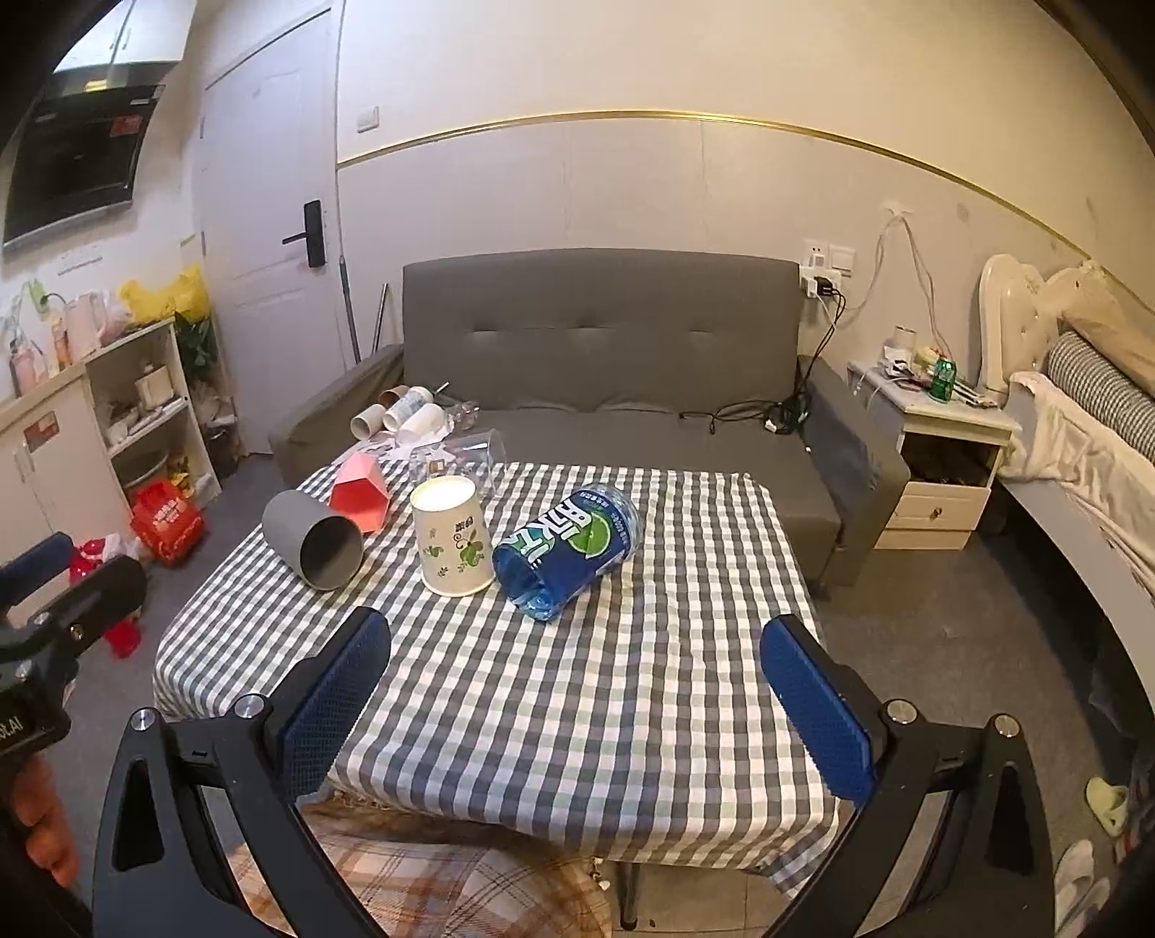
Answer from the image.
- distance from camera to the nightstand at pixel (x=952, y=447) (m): 1.018
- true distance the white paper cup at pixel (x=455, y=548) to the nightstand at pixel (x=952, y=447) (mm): 1446
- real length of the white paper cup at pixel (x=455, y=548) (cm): 9.9
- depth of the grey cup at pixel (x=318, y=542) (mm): 384
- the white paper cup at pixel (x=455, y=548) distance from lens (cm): 33.7
